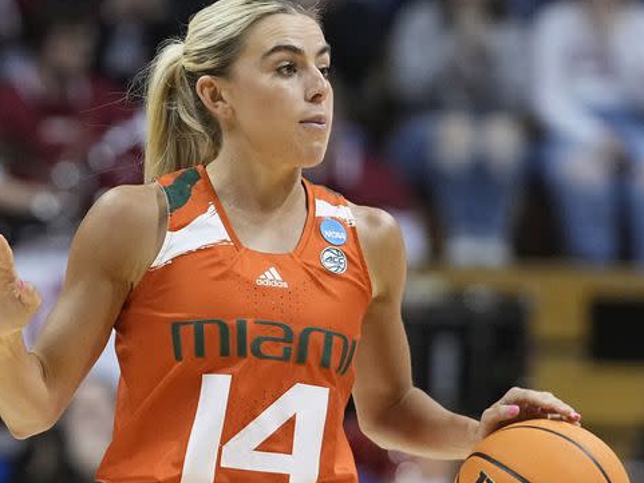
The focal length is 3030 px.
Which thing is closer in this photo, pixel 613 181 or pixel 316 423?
pixel 316 423

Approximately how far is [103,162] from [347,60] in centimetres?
312

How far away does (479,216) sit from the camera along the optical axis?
1872 centimetres

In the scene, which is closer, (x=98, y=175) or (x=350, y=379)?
(x=350, y=379)

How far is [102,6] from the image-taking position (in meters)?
19.5

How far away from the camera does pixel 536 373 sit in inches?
697

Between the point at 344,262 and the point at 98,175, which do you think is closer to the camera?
the point at 344,262

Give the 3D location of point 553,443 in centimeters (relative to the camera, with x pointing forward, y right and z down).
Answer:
(659, 50, 44)

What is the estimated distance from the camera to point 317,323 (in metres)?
6.57

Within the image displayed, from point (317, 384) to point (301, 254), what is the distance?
1.06 ft

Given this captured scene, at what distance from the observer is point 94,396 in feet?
47.1

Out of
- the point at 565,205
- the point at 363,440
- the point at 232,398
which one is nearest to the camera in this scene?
the point at 232,398

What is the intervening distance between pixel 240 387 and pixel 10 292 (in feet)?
1.97

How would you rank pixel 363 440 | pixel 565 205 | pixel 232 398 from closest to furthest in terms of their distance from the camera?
1. pixel 232 398
2. pixel 363 440
3. pixel 565 205

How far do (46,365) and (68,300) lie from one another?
0.15 metres

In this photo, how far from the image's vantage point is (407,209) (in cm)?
1831

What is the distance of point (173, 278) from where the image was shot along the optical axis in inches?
255

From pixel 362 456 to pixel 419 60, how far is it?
4.75 metres

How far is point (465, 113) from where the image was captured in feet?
62.7

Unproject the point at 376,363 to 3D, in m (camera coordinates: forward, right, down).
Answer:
(7.38, 0.13, 0.30)

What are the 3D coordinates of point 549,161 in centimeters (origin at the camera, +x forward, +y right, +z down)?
(1888, 142, -50)

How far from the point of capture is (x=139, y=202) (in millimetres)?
6539

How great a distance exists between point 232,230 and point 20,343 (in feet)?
2.34
